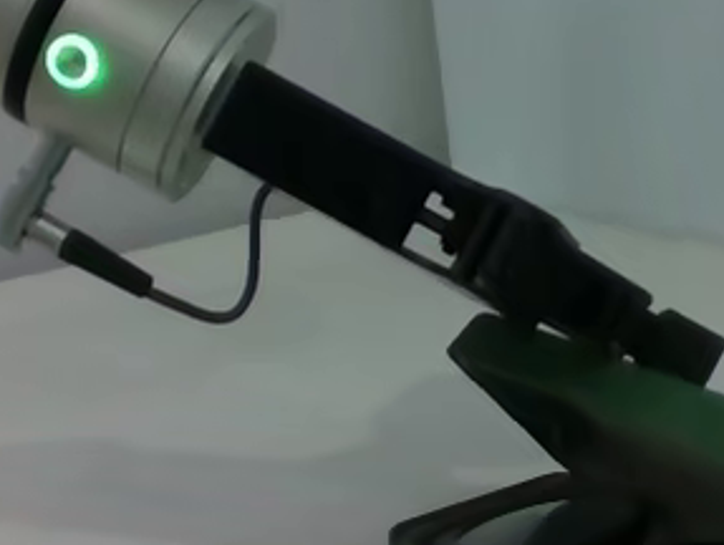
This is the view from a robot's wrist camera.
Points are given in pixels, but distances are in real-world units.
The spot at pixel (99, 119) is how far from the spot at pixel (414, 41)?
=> 61.1 centimeters
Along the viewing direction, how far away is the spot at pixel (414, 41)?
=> 97.1 centimeters
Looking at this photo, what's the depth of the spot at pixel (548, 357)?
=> 41.3 centimeters
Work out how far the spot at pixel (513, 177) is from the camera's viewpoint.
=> 91.4 centimeters
